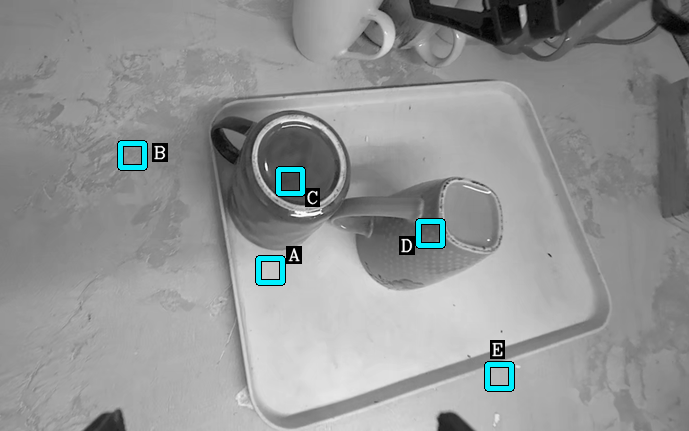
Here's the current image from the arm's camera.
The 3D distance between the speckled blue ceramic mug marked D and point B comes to 25cm.
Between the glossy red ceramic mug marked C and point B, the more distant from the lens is point B.
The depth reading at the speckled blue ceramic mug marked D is 26cm.
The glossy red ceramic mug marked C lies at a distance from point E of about 27cm.
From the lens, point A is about 30cm away.
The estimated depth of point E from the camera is 36cm.
